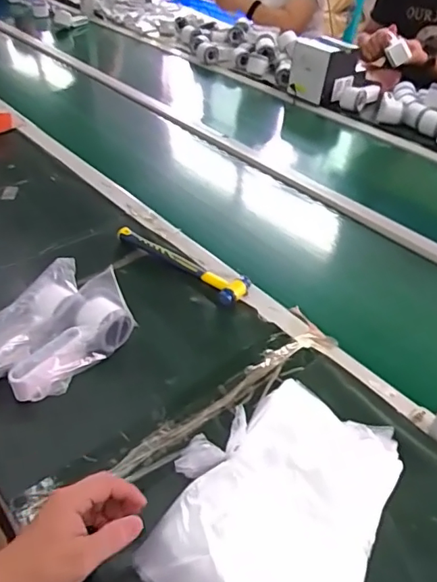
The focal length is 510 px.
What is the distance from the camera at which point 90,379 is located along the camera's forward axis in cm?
64.7

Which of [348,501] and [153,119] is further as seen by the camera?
[153,119]

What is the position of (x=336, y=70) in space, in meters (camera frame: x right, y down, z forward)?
(0.311, -0.585, 1.356)

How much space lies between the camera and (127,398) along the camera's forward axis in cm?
62.5

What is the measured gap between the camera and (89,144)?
177.4cm

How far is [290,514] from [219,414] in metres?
0.158

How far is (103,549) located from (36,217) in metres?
0.640

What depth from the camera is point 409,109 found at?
1.304 meters

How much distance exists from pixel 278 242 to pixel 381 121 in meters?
0.732

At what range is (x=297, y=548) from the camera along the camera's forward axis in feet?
1.499

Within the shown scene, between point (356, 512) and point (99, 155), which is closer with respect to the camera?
point (356, 512)

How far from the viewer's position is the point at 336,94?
1.386m

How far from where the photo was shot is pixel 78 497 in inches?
17.85

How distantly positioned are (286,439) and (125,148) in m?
1.439

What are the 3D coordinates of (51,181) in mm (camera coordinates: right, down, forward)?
(-333, -219, 997)

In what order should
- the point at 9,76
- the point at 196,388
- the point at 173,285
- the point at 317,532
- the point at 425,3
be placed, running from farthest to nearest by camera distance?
1. the point at 9,76
2. the point at 425,3
3. the point at 173,285
4. the point at 196,388
5. the point at 317,532

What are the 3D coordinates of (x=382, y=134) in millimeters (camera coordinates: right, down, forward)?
(410, -394, 1301)

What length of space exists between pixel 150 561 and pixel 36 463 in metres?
0.175

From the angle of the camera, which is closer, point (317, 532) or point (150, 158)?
point (317, 532)

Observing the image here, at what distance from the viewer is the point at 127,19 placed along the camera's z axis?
193.0 centimetres

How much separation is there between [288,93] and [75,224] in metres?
0.837

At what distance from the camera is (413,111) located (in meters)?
1.302

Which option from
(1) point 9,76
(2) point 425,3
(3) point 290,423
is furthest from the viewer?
(1) point 9,76
